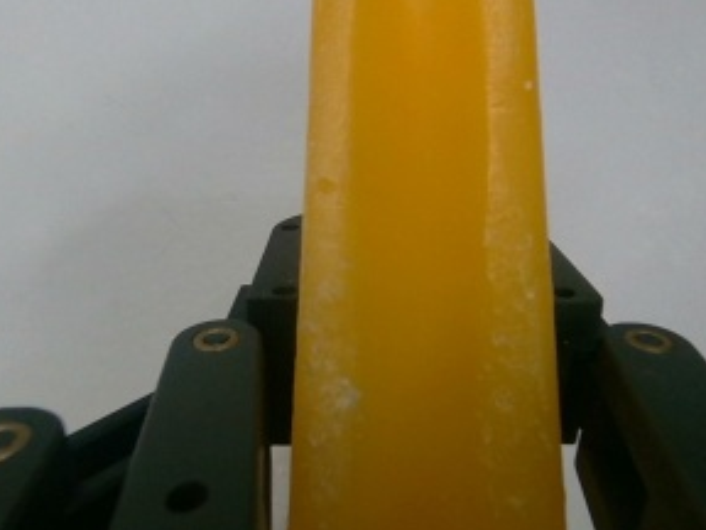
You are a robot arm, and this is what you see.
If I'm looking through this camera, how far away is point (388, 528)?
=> Around 6.5 cm
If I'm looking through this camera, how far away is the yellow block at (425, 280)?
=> Around 7.2 cm
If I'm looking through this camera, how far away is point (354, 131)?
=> Around 7.8 cm
